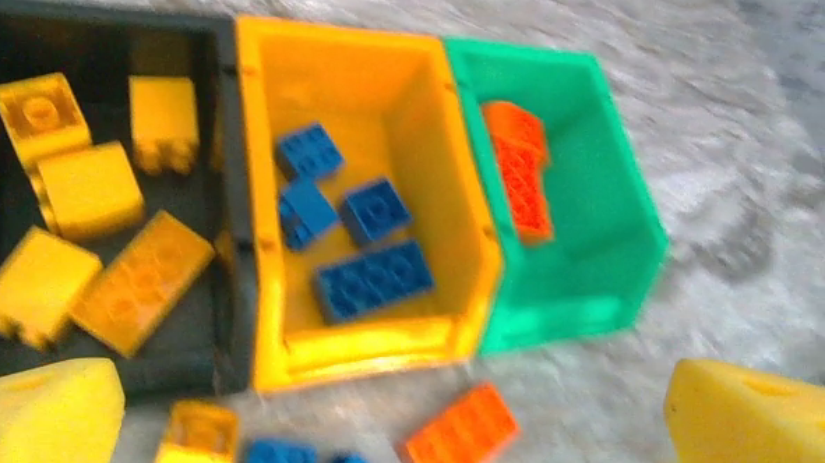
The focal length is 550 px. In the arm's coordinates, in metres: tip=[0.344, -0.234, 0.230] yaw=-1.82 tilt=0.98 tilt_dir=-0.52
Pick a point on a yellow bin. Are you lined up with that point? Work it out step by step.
Yellow bin: at (352, 45)
Going straight down, the gripper lands at: (238, 441)
Gap right in the image ≈ 0.029 m
Gap up in the image ≈ 0.197 m
Image right, in the arm's axes = (cos(yaw), sin(yaw)) = (cos(-1.82), sin(-1.82)) = (-0.247, -0.969)
Image up, in the arm's axes = (-sin(yaw), cos(yaw)) = (0.969, -0.247)
Move = gap right × image right + gap up × image up = 0.029 × (-0.247, -0.969) + 0.197 × (0.969, -0.247) = (0.184, -0.077) m
New position = tip + move = (0.344, -0.234) + (0.184, -0.077) = (0.528, -0.311) m
Distance to move = √(0.184² + (-0.077)²) = 0.199 m
Lined up (within 0.02 m)? 0.199 ≥ 0.02, so no
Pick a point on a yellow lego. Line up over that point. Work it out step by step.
Yellow lego: at (194, 453)
Going straight down, the gripper lands at: (238, 441)
Gap right in the image ≈ -0.019 m
Gap up in the image ≈ -0.006 m
Image right, in the arm's axes = (cos(yaw), sin(yaw)) = (cos(-1.82), sin(-1.82)) = (-0.247, -0.969)
Image up, in the arm's axes = (-sin(yaw), cos(yaw)) = (0.969, -0.247)
Move = gap right × image right + gap up × image up = -0.019 × (-0.247, -0.969) + (-0.006) × (0.969, -0.247) = (-0.001, 0.020) m
New position = tip + move = (0.344, -0.234) + (-0.001, 0.020) = (0.343, -0.214) m
Distance to move = √((-0.001)² + 0.020²) = 0.02002 m
Lined up already (within 0.02 m)? 0.02002 ≥ 0.02, so no
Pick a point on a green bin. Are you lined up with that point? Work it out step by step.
Green bin: at (588, 311)
Going straight down, the gripper lands at: (238, 441)
Gap right in the image ≈ 0.195 m
Gap up in the image ≈ 0.074 m
Image right, in the arm's axes = (cos(yaw), sin(yaw)) = (cos(-1.82), sin(-1.82)) = (-0.247, -0.969)
Image up, in the arm's axes = (-sin(yaw), cos(yaw)) = (0.969, -0.247)
Move = gap right × image right + gap up × image up = 0.195 × (-0.247, -0.969) + 0.074 × (0.969, -0.247) = (0.024, -0.207) m
New position = tip + move = (0.344, -0.234) + (0.024, -0.207) = (0.368, -0.441) m
Distance to move = √(0.024² + (-0.207)²) = 0.208 m
Lined up (within 0.02 m)? 0.208 ≥ 0.02, so no
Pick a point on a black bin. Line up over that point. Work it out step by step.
Black bin: at (87, 29)
Going straight down, the gripper lands at: (238, 441)
Gap right in the image ≈ -0.099 m
Gap up in the image ≈ 0.171 m
Image right, in the arm's axes = (cos(yaw), sin(yaw)) = (cos(-1.82), sin(-1.82)) = (-0.247, -0.969)
Image up, in the arm's axes = (-sin(yaw), cos(yaw)) = (0.969, -0.247)
Move = gap right × image right + gap up × image up = -0.099 × (-0.247, -0.969) + 0.171 × (0.969, -0.247) = (0.190, 0.054) m
New position = tip + move = (0.344, -0.234) + (0.190, 0.054) = (0.534, -0.180) m
Distance to move = √(0.190² + 0.054²) = 0.198 m
Lined up already (within 0.02 m)? 0.198 ≥ 0.02, so no
